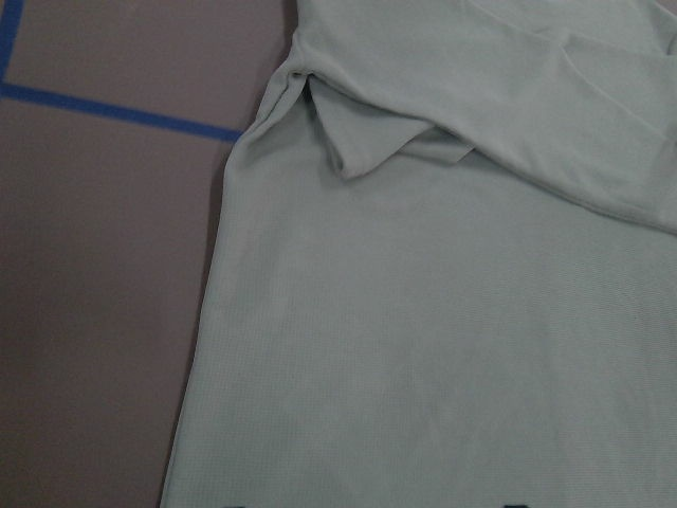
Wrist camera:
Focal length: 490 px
Based on this photo, what's the distance between the surface at 177,424 and the surface at 53,380? The distance from the surface at 177,424 to the surface at 53,380 is 6.9 cm.
Based on this photo, what's the distance between the surface at 55,279 and the surface at 501,207? The distance from the surface at 55,279 to the surface at 501,207 is 32.6 cm.
Based on this photo, what's the distance between the surface at 600,292 and the surface at 423,379? The distance from the surface at 600,292 to the surface at 423,379 is 19.5 cm.
Is the distance from the camera to the surface at 423,379 greater than the distance to the surface at 533,33? No.
Which one is closer to the lens, the surface at 55,279 or the surface at 600,292, in this image? Measured from the camera, the closer of the surface at 55,279 and the surface at 600,292 is the surface at 55,279.
Can you see whether the surface at 501,207 or the surface at 177,424 is farther from the camera? Of the two, the surface at 501,207 and the surface at 177,424, the farther is the surface at 501,207.
